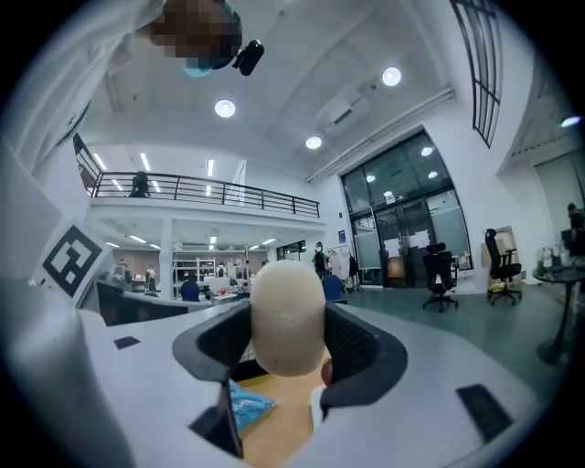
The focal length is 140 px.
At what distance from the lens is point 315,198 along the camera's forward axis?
5377mm

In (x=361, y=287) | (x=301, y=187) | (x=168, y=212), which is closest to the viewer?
(x=168, y=212)

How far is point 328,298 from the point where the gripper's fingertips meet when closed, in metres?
2.50

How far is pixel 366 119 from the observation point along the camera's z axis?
3.12 meters

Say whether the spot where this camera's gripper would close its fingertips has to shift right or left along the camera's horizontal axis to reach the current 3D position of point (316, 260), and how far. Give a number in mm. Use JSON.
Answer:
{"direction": "right", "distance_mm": 639}

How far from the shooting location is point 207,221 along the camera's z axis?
303.3 cm

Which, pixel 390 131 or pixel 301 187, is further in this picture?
pixel 301 187

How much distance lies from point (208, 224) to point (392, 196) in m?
5.12

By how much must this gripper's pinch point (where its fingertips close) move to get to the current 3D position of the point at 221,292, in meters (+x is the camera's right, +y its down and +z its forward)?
(-0.935, 0.708, 1.538)

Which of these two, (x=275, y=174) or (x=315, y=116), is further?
(x=275, y=174)

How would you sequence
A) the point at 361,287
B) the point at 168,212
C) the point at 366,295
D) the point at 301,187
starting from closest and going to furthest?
1. the point at 168,212
2. the point at 366,295
3. the point at 361,287
4. the point at 301,187

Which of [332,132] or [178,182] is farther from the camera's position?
[332,132]

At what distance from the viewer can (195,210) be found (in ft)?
9.26

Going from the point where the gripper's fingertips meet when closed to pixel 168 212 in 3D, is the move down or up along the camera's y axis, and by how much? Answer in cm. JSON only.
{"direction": "up", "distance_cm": 55.2}

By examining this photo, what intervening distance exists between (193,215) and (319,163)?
14.935 feet

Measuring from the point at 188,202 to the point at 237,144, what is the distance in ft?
8.09

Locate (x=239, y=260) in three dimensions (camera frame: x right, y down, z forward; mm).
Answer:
(-1433, 700, 3534)

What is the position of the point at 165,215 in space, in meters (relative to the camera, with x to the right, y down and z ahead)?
(-2.780, -0.433, 2.391)

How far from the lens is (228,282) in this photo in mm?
2009

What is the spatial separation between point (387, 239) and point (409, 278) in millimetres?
1243

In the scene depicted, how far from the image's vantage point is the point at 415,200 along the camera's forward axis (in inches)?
114.76

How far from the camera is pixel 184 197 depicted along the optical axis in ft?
9.85

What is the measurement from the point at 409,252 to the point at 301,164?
15.621 ft

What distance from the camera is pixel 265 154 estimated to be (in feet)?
14.08

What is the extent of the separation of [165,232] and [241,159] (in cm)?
321.5

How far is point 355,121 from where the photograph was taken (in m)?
3.18

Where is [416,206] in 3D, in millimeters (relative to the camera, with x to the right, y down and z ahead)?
(3295, -768, 2906)
